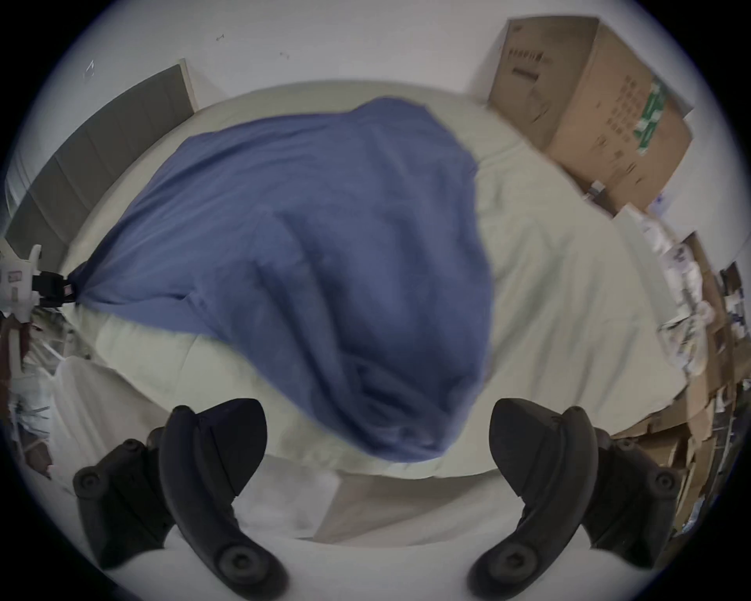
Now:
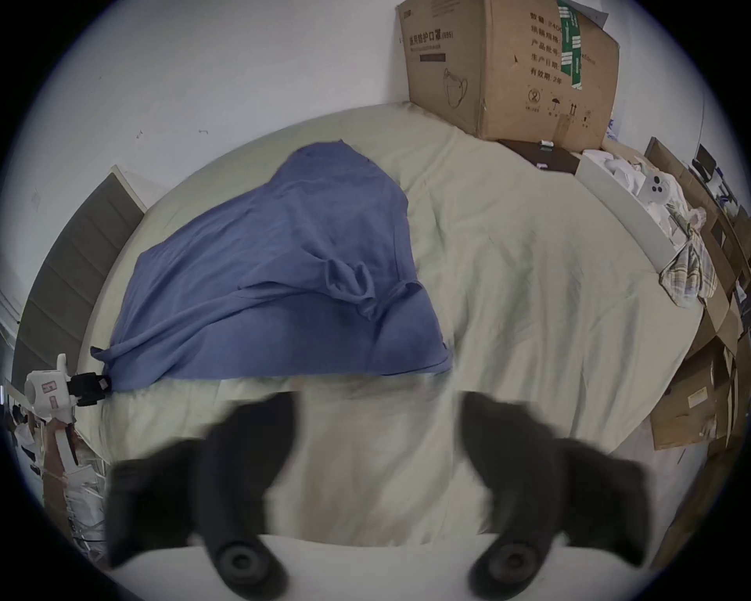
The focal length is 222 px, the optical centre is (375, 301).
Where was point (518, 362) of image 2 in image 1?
[544, 317]
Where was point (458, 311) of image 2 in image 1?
[505, 258]
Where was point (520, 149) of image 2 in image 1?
[576, 177]
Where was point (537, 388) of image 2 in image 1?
[555, 346]
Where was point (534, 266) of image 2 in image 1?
[566, 258]
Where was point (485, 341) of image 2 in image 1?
[522, 289]
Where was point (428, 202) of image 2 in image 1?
[493, 177]
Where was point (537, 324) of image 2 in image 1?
[561, 298]
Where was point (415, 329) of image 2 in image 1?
[468, 257]
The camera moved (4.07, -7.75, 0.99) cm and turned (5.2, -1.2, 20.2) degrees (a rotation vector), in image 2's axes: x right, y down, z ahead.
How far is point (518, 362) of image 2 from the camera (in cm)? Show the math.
Same point in image 1: (544, 317)
Lens distortion: too large to triangulate
Estimated depth ~ 15.7 cm
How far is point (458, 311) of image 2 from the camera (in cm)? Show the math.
Same point in image 1: (505, 258)
Lens distortion: too large to triangulate
Estimated depth ~ 19.0 cm
